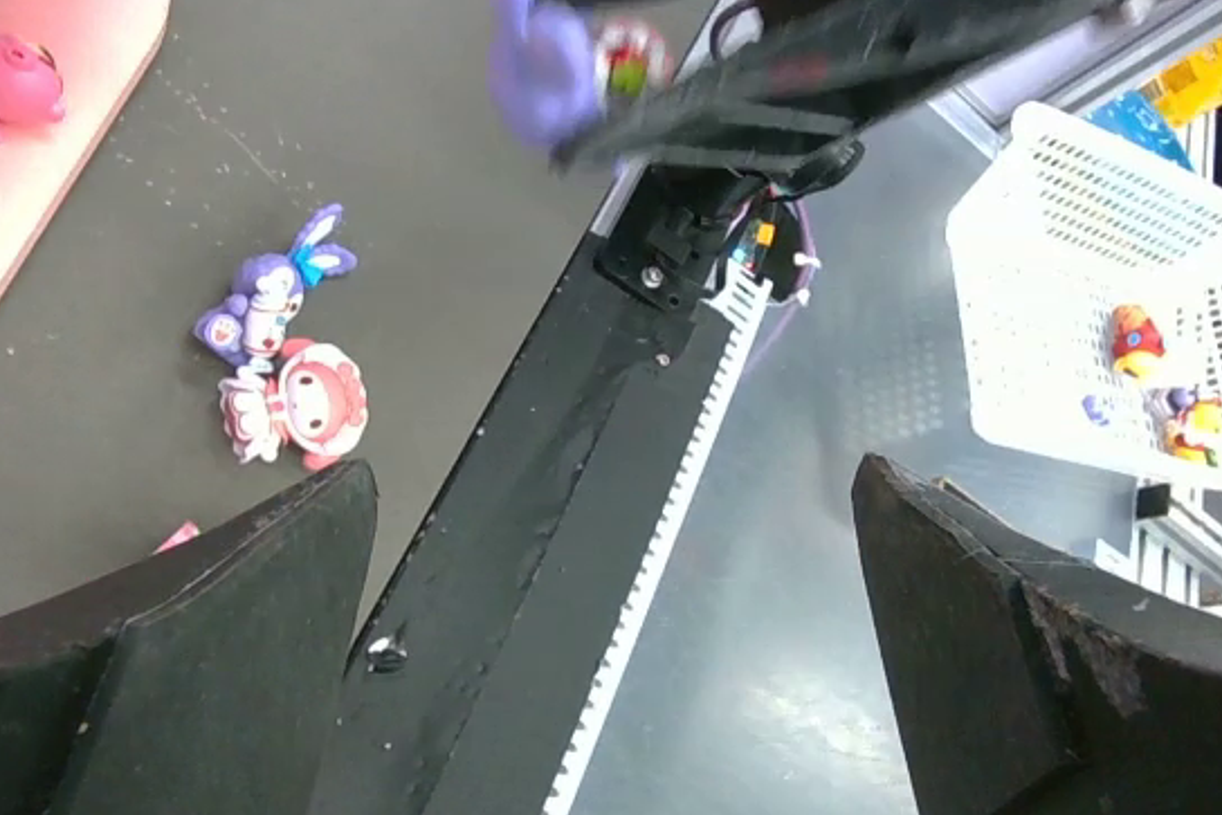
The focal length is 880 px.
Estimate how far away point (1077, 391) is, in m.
0.708
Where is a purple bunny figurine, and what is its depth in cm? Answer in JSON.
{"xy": [241, 331], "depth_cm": 38.8}
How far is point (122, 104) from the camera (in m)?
0.413
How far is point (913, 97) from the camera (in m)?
0.222
